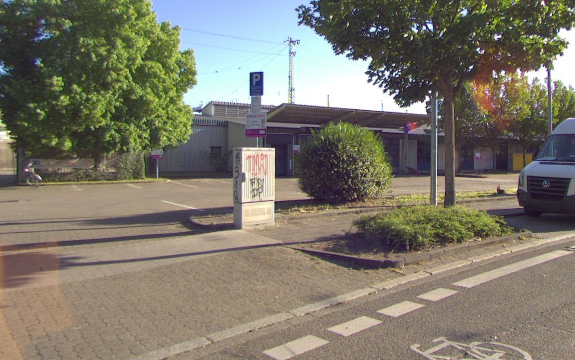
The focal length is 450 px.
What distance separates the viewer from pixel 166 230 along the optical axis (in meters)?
8.73

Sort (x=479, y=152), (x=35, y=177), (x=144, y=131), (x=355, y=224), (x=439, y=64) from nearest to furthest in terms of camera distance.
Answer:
(x=439, y=64)
(x=355, y=224)
(x=35, y=177)
(x=144, y=131)
(x=479, y=152)

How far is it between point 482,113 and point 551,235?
37.1 meters

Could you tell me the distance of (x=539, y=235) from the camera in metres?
8.28

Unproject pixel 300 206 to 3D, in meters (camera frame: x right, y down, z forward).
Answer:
(0.35, 0.61, 11.06)

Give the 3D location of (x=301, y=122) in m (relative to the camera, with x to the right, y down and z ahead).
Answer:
(1.22, -4.62, 37.59)

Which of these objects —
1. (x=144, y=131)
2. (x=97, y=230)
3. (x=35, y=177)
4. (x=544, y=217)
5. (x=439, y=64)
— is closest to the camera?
(x=439, y=64)

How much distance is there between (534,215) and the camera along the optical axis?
1087 cm

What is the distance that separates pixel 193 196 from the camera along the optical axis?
55.6 ft

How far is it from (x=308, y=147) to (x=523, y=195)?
216 inches

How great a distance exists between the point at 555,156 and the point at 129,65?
22798 millimetres

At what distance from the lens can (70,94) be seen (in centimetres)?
2401

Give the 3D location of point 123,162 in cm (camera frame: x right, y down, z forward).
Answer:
(-943, -100, 2748)

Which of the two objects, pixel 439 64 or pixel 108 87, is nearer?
pixel 439 64

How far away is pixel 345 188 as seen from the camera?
11951 mm

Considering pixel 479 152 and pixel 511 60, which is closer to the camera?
pixel 511 60

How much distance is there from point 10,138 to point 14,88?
4256 mm

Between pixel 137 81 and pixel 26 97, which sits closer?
pixel 26 97

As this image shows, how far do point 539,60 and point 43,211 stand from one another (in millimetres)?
11866

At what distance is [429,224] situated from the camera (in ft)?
23.3

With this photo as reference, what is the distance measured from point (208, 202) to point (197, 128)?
25.7m

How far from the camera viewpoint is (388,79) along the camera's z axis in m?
8.36

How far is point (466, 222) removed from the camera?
7.67 m
